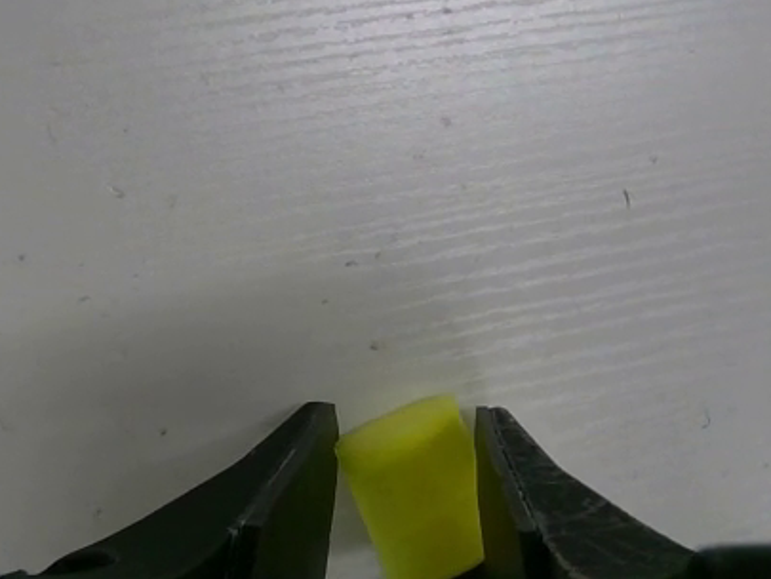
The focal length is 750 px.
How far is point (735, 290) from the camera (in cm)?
16.1
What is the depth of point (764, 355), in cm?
16.5
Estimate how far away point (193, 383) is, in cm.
14.7
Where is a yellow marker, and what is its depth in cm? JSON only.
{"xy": [410, 461], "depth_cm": 14.4}
